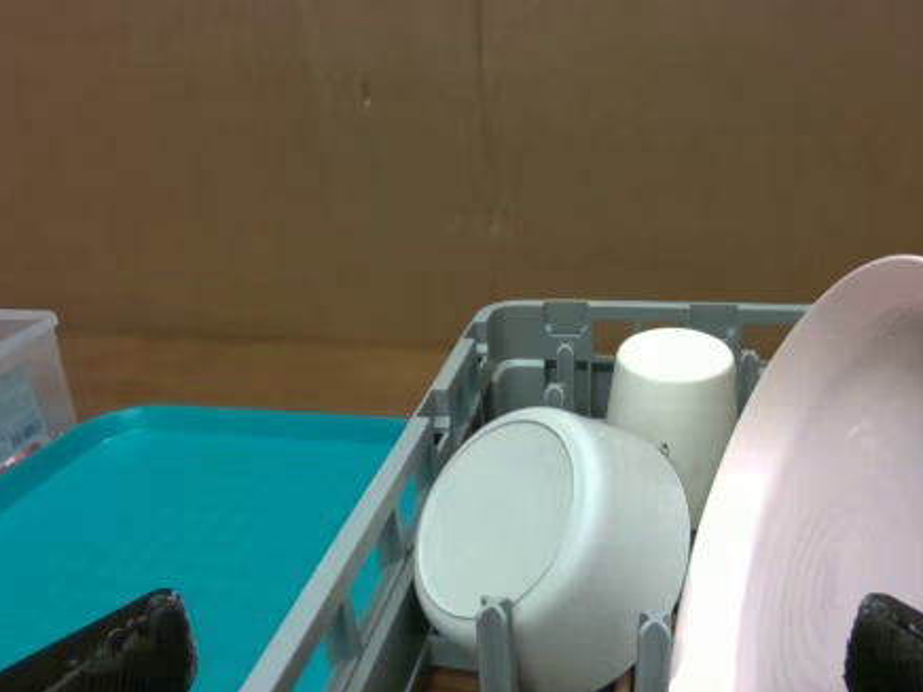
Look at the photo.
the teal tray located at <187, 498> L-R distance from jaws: left by 217 mm
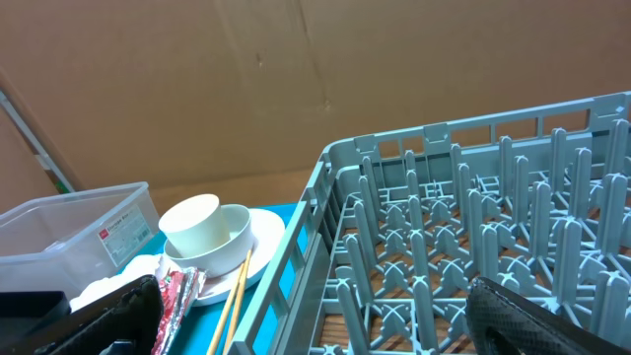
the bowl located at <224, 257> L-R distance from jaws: left by 108 mm
